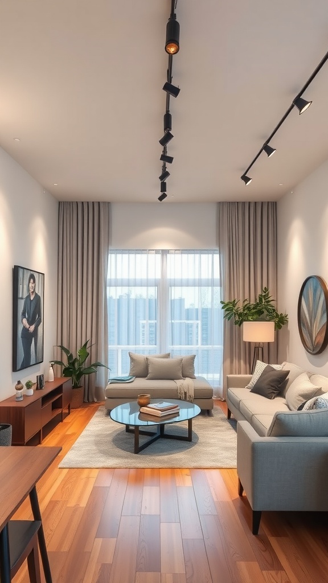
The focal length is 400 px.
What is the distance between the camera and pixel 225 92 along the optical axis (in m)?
3.02

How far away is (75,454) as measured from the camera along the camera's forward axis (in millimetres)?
3840

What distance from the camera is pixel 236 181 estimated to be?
5.18m

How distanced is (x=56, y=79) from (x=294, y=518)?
3485mm

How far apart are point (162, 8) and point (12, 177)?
2744 millimetres

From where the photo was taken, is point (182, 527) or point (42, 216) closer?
point (182, 527)

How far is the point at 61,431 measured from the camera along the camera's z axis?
15.2 feet

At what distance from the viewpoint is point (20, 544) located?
5.40 ft

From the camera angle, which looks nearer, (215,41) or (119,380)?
(215,41)

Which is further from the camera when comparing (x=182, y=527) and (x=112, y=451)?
(x=112, y=451)

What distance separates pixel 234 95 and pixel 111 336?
410cm

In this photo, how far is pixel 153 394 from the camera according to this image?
16.8 feet

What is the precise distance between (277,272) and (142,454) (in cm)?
354

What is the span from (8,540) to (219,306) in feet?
16.4

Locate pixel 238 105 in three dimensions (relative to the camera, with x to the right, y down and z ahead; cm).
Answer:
(60, -151, 321)

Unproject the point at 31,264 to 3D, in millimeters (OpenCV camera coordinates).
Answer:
(-1649, -337, 4941)

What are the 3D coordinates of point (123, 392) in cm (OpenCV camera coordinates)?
(-53, 131, 516)

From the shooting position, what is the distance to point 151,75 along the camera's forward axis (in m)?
2.80

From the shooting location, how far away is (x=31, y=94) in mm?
3055

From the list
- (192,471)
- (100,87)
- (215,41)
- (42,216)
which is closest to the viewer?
(215,41)

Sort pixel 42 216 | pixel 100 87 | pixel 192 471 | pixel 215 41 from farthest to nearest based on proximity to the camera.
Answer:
pixel 42 216 > pixel 192 471 > pixel 100 87 > pixel 215 41

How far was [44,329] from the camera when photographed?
5492 mm

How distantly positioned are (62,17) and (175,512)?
3203mm
